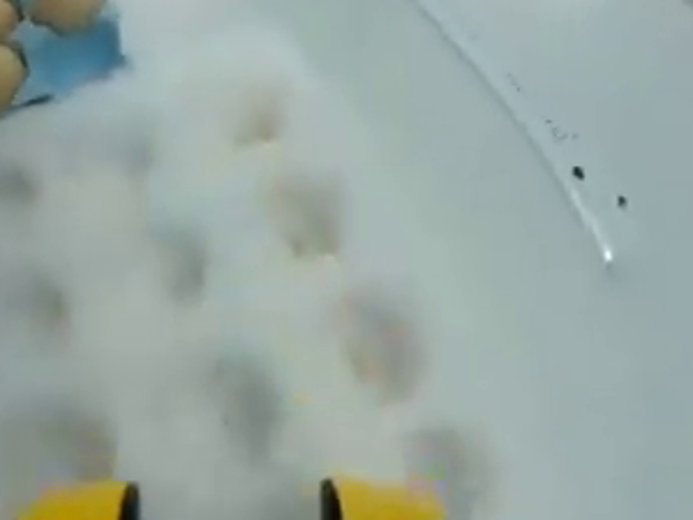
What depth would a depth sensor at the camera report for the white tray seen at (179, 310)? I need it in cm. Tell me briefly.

Maybe 14.5 cm.

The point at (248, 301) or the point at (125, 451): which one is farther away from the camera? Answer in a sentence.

The farther one is the point at (248, 301).

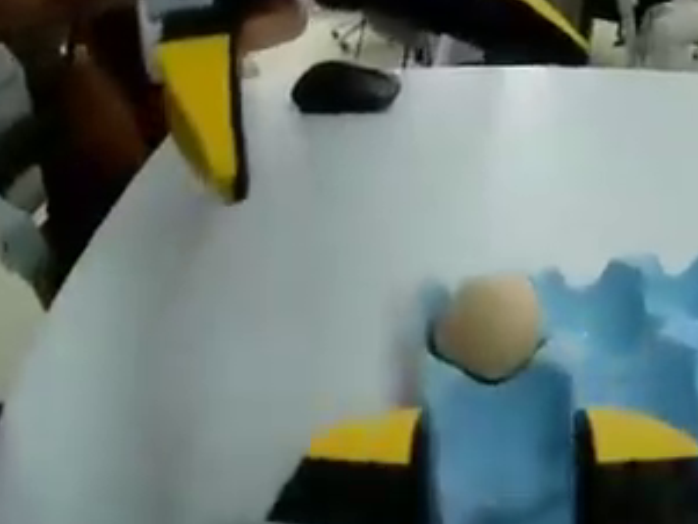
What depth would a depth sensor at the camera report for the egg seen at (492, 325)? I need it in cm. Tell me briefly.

Maybe 15.6 cm.

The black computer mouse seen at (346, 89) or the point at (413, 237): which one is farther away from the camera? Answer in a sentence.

The farther one is the black computer mouse seen at (346, 89).

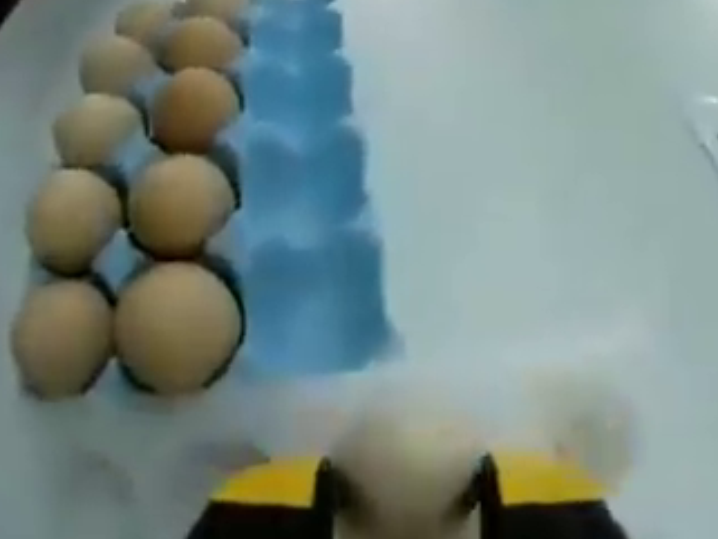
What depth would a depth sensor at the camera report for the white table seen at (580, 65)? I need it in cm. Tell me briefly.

Maybe 25.1 cm.

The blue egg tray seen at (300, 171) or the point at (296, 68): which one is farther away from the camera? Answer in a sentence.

The farther one is the point at (296, 68).

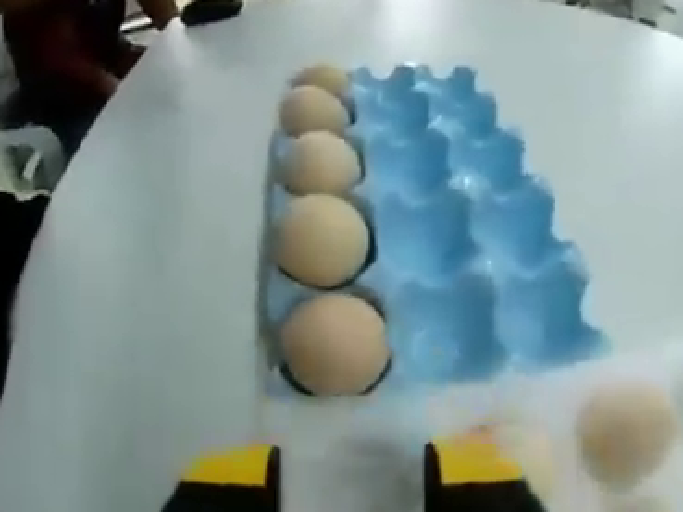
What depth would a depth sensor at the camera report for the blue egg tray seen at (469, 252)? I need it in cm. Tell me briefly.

Maybe 16.9 cm.

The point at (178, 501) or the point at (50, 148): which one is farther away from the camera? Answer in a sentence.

The farther one is the point at (50, 148).

